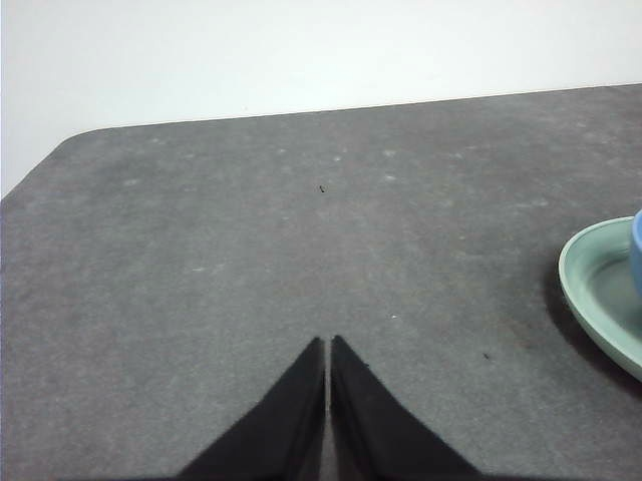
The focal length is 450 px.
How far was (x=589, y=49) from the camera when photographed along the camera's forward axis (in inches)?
27.97

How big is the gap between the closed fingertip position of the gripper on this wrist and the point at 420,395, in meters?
0.150

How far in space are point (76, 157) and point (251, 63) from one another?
265 mm

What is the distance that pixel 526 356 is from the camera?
27.3 centimetres

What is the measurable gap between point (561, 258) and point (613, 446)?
12.4 centimetres

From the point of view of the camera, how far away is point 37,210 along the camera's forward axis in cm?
46.0

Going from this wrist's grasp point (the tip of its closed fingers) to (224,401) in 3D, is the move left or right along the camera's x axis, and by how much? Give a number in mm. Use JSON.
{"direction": "left", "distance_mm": 59}

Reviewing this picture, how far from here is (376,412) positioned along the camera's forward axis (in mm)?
82

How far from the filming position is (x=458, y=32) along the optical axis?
2.190ft

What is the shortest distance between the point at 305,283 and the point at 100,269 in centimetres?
16.9

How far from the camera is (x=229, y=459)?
7.0 cm

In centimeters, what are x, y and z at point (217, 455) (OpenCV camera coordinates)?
(-1.7, 3.4, 7.1)

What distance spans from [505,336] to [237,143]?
43.3 centimetres

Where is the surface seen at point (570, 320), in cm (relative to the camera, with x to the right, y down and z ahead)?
(15.7, 5.1, 29.7)

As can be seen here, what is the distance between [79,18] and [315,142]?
0.345 metres

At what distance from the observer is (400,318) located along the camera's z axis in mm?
305

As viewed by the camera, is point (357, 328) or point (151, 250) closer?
point (357, 328)

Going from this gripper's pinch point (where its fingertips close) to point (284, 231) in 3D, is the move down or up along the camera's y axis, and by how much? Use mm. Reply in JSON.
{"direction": "up", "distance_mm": 38}

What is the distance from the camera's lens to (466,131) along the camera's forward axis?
23.66 inches

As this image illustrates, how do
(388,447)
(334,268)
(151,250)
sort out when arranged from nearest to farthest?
1. (388,447)
2. (334,268)
3. (151,250)

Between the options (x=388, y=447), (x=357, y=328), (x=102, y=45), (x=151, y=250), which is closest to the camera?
(x=388, y=447)

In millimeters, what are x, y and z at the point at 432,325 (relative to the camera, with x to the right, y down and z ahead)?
(68, 55, 298)

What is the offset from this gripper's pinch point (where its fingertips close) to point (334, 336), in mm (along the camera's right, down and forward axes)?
(3, 31, 166)

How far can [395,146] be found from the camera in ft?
1.861

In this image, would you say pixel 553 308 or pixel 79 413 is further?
pixel 553 308

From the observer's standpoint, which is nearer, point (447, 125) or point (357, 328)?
point (357, 328)

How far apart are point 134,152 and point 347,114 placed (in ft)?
0.996
